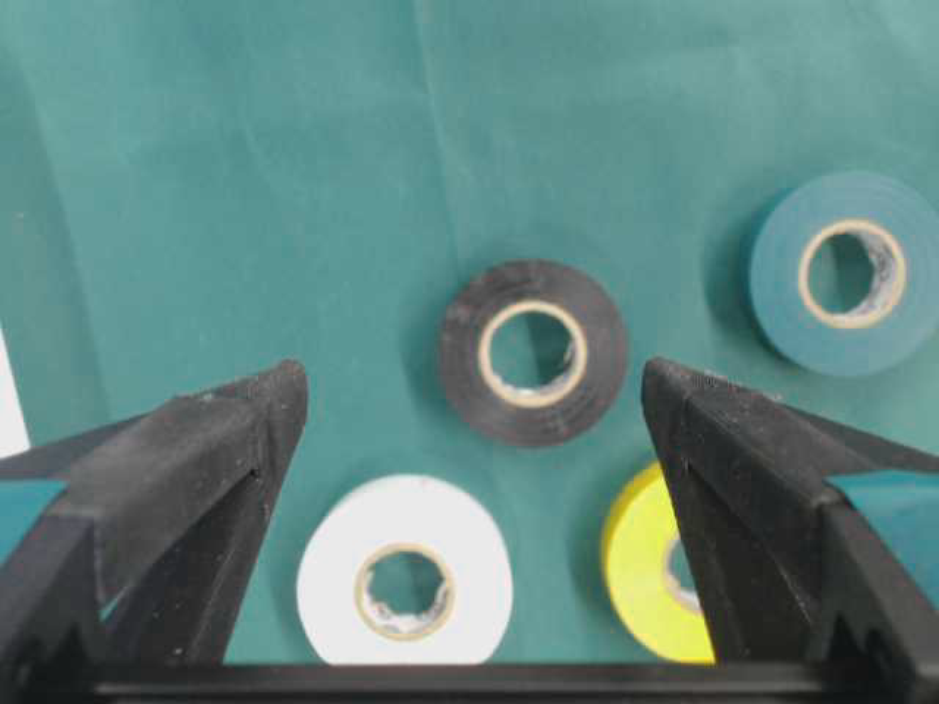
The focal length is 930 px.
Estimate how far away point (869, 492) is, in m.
0.098
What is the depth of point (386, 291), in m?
0.346
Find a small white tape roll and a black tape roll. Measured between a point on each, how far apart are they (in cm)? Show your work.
Small white tape roll: pixel (402, 512), depth ≈ 33.4 cm
Black tape roll: pixel (549, 414), depth ≈ 33.1 cm
Offset in the image plane ≈ 6.3 cm
Depth offset = 33.4 − 33.1 = 0.3 cm
Distance = √(offset in the image plane² + depth offset²) = √(6.3² + 0.3²) = 6.3 cm
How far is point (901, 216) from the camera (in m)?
0.325
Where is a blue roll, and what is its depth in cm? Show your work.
Pixel: (861, 341)
Edge pixels: (844, 173), (844, 376)
Size in pixels = 376 − 173 = 203 px
Physical size ≈ 7.1 cm
Distance from the camera = focal length × physical size ÷ size in pixels = 930 × 7.1 ÷ 203 = 32.5 cm
